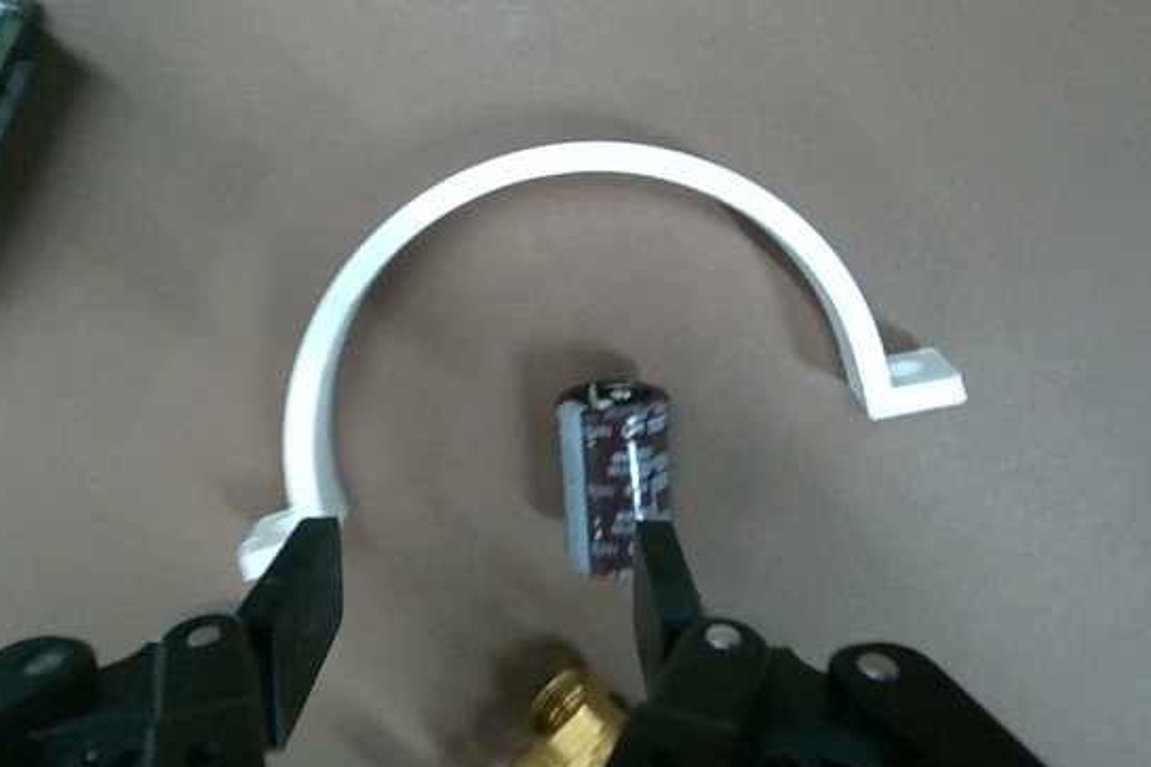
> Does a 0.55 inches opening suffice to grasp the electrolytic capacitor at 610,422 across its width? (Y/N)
N
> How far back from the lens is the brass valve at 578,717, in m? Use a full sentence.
The brass valve at 578,717 lies at roughly 0.228 meters from the camera.
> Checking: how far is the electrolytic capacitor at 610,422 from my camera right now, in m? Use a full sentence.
From the lens, the electrolytic capacitor at 610,422 is about 0.212 meters away.
